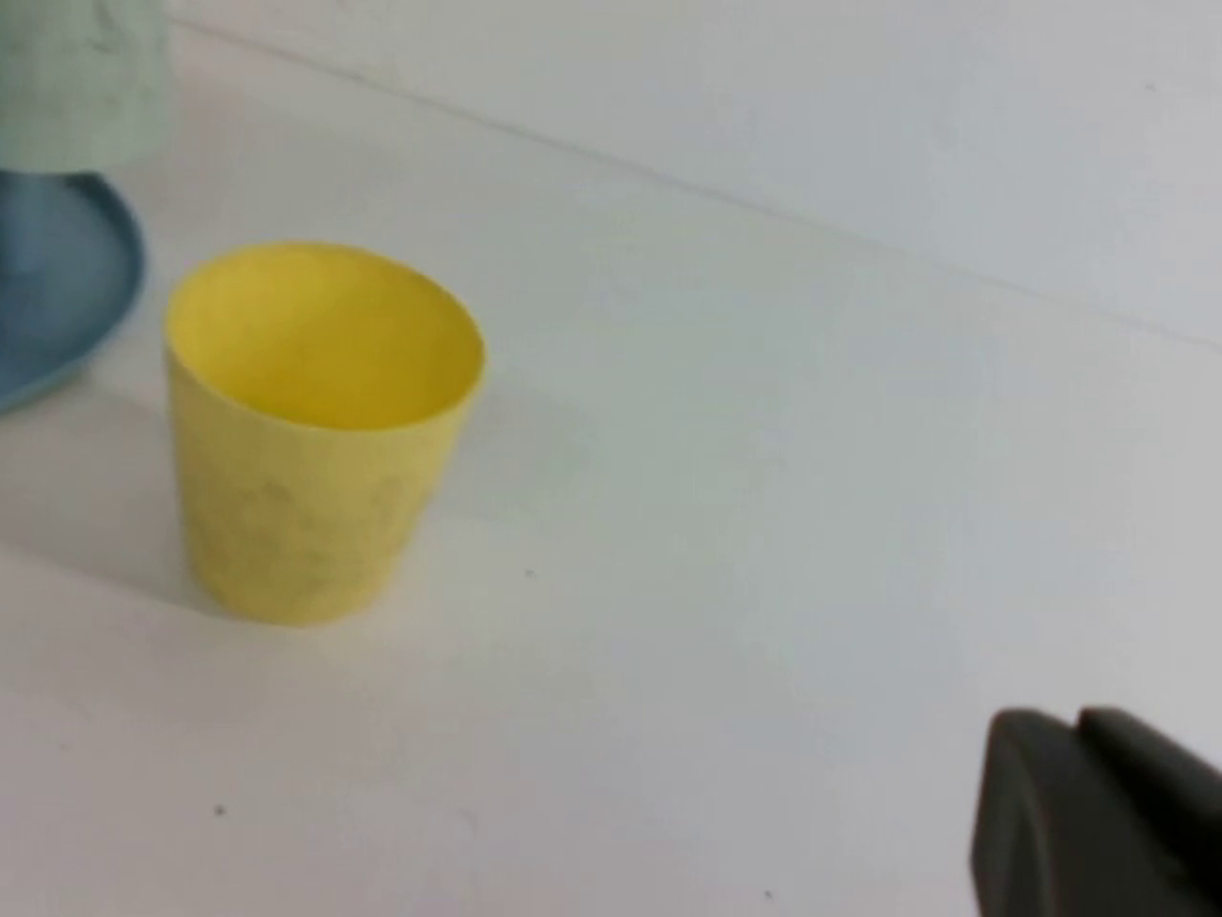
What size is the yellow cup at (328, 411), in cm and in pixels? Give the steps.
True size ≈ 10.1 cm
Opposite edges: (319, 245), (341, 613)
Size in the image = √((341 − 319)² + (613 − 245)²) = 369 px
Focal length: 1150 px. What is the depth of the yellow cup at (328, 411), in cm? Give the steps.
Distance = focal length × true size / size in the image = 1150 × 10.1 / 369 = 31.5 cm
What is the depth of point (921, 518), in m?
0.449
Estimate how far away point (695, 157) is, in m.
0.607
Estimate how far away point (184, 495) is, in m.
0.302
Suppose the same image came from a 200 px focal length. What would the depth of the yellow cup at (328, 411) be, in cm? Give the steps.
Distance = focal length × true size / size in the image = 200 × 10.1 / 369 = 5.5 cm
